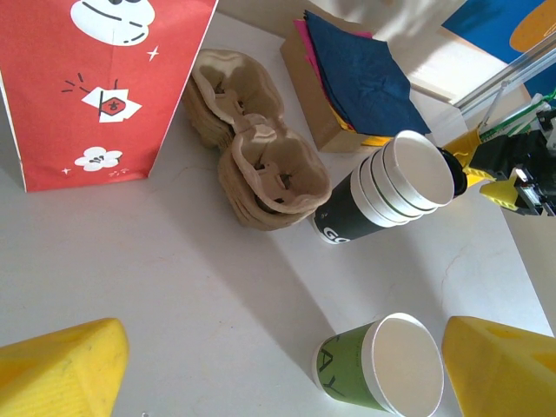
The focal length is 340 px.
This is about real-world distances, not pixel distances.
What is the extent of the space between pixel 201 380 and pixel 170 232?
14.6cm

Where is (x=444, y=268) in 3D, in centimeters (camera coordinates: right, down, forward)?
(27.4, 9.9, 56.1)

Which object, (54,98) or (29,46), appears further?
(54,98)

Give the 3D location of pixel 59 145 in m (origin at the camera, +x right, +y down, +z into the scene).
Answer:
(-0.164, -0.047, 0.254)

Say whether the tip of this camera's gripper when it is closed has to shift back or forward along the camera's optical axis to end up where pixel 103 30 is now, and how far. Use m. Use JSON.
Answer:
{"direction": "forward", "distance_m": 0.091}

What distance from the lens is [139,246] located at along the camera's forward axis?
0.33 metres

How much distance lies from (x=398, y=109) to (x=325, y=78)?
5.90 inches

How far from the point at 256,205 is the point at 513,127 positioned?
495 mm

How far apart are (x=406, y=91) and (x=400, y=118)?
74mm

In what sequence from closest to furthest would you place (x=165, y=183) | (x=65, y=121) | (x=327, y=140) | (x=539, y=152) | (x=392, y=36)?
(x=65, y=121)
(x=165, y=183)
(x=539, y=152)
(x=327, y=140)
(x=392, y=36)

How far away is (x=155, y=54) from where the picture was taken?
0.697ft

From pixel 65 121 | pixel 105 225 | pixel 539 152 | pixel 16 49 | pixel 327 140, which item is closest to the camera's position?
pixel 16 49

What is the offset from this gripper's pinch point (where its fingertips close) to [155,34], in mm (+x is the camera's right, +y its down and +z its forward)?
(-74, -137, 106)

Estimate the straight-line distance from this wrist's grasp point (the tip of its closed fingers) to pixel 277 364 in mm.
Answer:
289

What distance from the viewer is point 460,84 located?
82.9 cm

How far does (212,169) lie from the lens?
0.41 m

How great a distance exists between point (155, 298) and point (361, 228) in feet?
0.77

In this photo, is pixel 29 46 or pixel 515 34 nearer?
pixel 29 46

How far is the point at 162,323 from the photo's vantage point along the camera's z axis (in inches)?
12.39

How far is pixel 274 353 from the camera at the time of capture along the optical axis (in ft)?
1.17

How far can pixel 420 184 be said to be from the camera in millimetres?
336

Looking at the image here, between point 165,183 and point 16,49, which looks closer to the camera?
point 16,49

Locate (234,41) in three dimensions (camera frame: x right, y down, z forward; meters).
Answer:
(-0.068, -0.260, 0.530)

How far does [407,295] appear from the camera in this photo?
0.49 meters

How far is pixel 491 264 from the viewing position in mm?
638

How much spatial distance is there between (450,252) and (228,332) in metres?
0.43

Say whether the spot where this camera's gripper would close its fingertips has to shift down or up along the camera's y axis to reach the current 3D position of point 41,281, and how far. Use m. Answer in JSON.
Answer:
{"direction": "down", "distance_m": 0.026}
